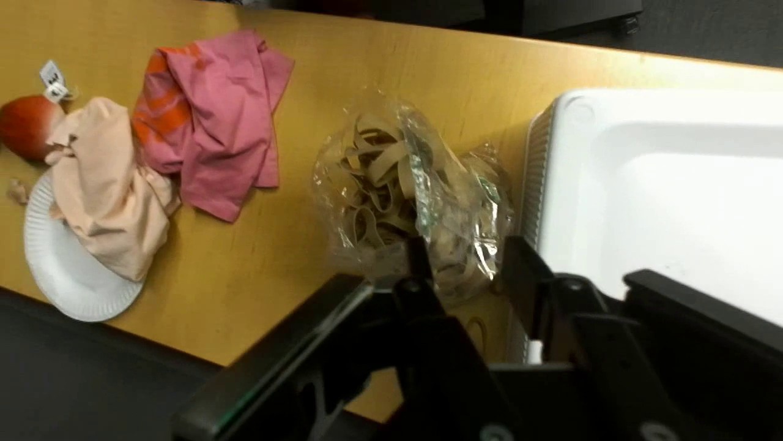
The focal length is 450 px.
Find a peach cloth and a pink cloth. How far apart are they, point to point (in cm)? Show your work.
Peach cloth: pixel (112, 189), depth ≈ 52.9 cm
Pink cloth: pixel (232, 122), depth ≈ 51.8 cm
Gap across the image ≈ 16.4 cm
Depth gap = 52.9 - 51.8 = 1.1 cm
Total distance = sqrt(gap across the image^2 + depth gap^2) = sqrt(16.4^2 + 1.1^2) = 16.4 cm
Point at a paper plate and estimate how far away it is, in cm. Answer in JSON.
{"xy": [74, 275], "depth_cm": 64.3}
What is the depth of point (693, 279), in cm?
30.9
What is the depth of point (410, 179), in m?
0.340
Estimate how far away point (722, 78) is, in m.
0.430
